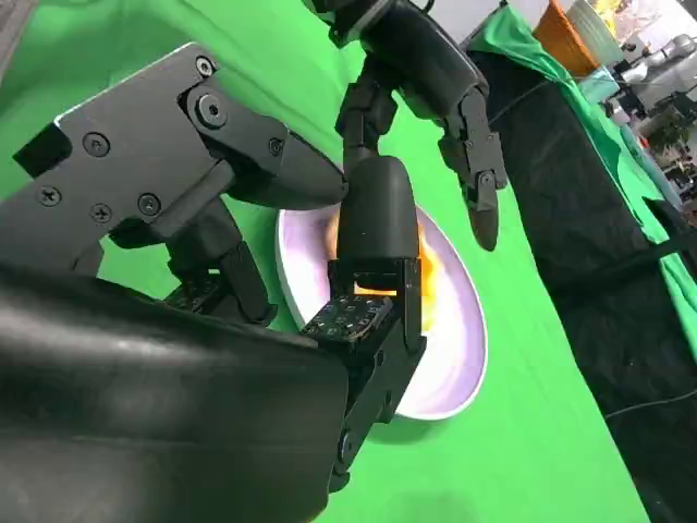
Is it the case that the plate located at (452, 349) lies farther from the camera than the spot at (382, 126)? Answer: yes
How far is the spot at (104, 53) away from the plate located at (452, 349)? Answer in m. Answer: My estimate is 0.293 m.
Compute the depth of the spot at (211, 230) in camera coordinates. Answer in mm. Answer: Somewhere near 113 mm.
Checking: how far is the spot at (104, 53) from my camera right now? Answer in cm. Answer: It's 24.1 cm away.
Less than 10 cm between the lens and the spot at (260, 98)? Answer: no
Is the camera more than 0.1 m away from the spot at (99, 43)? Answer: yes
